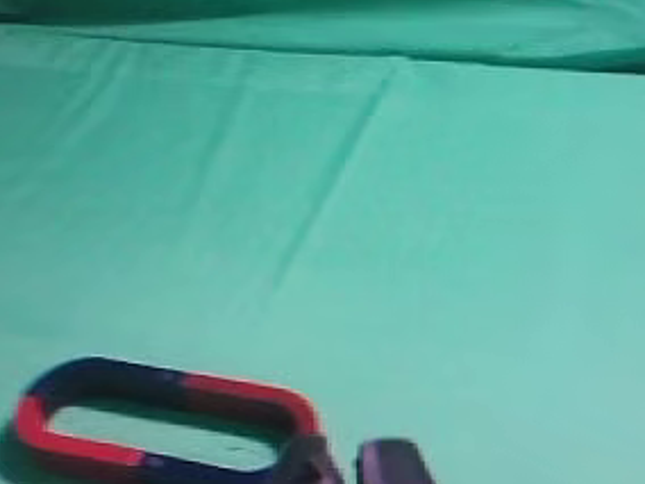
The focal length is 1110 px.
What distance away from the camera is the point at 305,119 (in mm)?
778

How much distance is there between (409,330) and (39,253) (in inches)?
9.70

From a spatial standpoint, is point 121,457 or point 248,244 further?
point 248,244

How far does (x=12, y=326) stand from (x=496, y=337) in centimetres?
27.5

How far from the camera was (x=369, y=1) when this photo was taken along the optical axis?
2.729ft

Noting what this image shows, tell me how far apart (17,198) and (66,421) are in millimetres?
221

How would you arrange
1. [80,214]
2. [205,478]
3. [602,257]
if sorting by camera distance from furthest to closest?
[80,214] → [602,257] → [205,478]

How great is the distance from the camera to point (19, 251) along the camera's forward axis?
704 mm

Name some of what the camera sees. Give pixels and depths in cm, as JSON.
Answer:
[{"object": "navy magnet", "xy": [198, 471], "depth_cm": 52.5}]

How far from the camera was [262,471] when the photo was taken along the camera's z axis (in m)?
0.53

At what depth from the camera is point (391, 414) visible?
21.97 inches

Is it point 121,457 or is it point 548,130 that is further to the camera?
point 548,130

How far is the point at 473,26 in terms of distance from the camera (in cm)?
79.7

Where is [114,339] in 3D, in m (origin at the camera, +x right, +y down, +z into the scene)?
(-0.115, 0.054, 0.627)

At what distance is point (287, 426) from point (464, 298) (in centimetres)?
13.0

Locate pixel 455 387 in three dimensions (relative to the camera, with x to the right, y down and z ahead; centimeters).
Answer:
(6.7, 7.3, 56.5)

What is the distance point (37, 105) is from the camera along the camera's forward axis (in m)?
0.85

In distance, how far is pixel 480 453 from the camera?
532 mm
